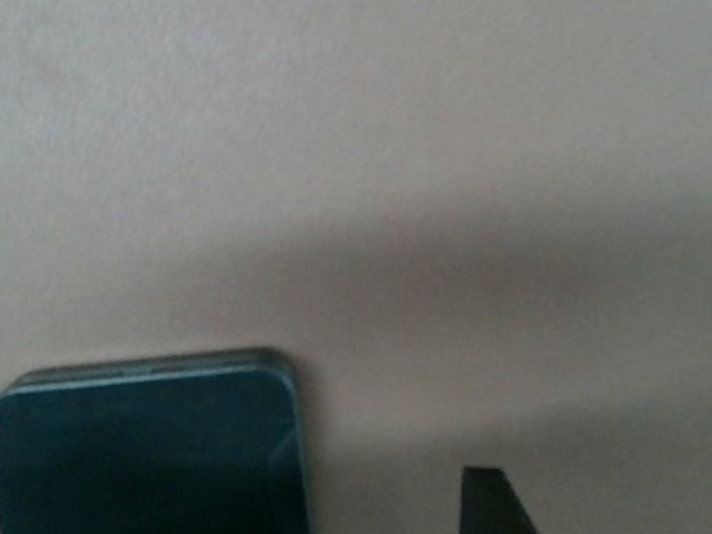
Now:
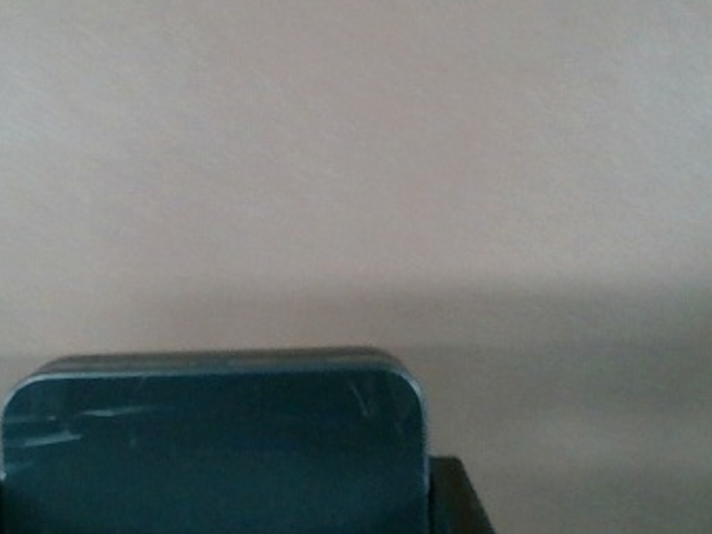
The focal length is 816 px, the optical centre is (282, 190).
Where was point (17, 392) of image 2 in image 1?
moved
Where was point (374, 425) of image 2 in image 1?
moved
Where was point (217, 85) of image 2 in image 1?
out of view
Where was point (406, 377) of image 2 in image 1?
moved
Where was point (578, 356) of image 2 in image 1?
out of view
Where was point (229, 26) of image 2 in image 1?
out of view
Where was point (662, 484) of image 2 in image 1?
out of view
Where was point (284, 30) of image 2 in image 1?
out of view
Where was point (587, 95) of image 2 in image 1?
out of view
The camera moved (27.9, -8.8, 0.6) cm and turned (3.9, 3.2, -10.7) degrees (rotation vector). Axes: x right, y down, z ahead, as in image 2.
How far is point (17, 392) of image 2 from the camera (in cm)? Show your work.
Same point in image 1: it moved, so can't triangulate
Estimated depth ≈ 13.7 cm
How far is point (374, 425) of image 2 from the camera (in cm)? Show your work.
Same point in image 1: it moved, so can't triangulate
Estimated depth ≈ 13.7 cm
